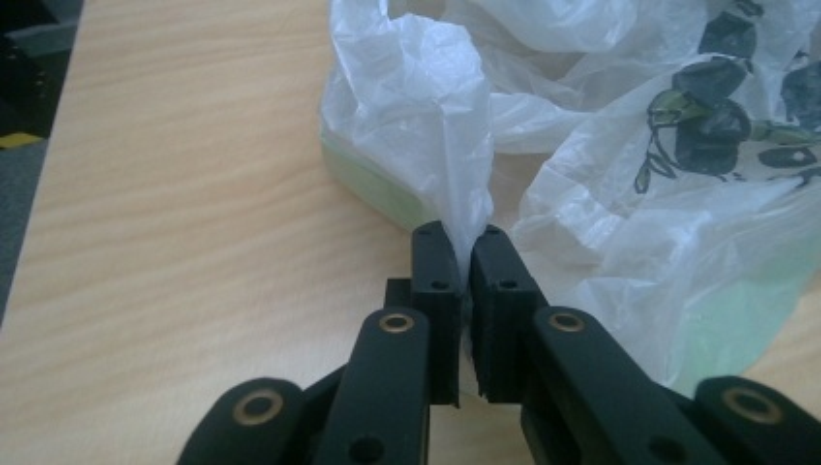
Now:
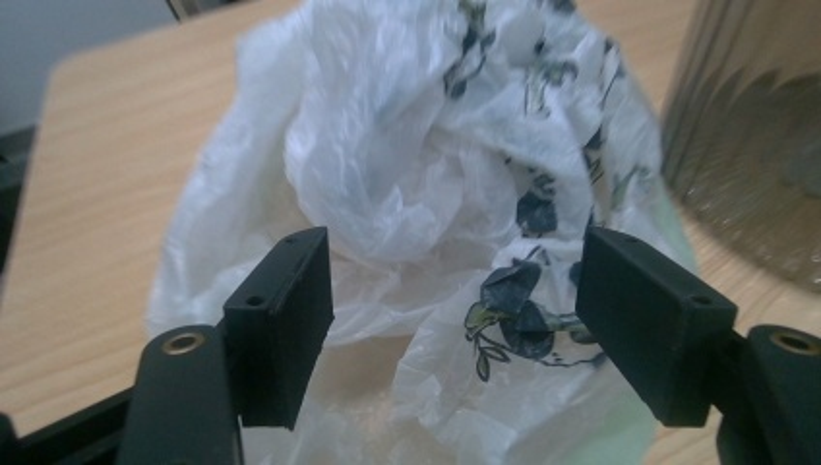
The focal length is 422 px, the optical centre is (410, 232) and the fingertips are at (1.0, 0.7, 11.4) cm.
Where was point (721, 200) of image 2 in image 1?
out of view
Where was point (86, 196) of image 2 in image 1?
[145, 37]
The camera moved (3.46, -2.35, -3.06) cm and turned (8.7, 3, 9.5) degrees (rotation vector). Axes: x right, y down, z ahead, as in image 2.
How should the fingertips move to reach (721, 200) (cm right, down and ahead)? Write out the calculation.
In image 1: out of view, so can't triangulate
Depth ≈ 20.7 cm
Right of the camera = (x - centre x) · depth / focal length = (721 - 410) · 20.7 / 422 = 15.3 cm
Down from the camera = (y - centre y) · depth / focal length = (200 - 232) · 20.7 / 422 = -1.6 cm
Offset = (right, down, depth) - fingertips = (15.3, -1.6, 20.7) - (1.0, 0.7, 11.4) = (14.3, -2.3, 9.3) cm
Between the fingers? no
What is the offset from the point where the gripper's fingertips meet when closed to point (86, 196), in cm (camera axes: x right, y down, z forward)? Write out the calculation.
In image 1: (145, 37)
Lens distortion: small
Without the rotation = (145, 37) rotated by (-8.7, -3, -9.5) degrees = (104, 151)
Shift in y = 151 - 196 = -45 px
Pixels from centre = 151 - 232 = -81 px
Depth = (focal length · move down - pixels from centre · move ahead) / shift = (422 · (-2.35) - (-81) · (-3.06)) / (-45) = (-991.7 - 247.86) / (-45) = -1239.56 / (-45) = 27.5 cm
Right of the camera ≈ -21.4 cm
Down from the camera ≈ -2.4 cm
Offset = (right, down, depth) - fingertips = (-21.4, -2.4, 27.5) - (1.0, 0.7, 11.4) = (-22.4, -3.1, 16.1) cm
Between the fingers? no
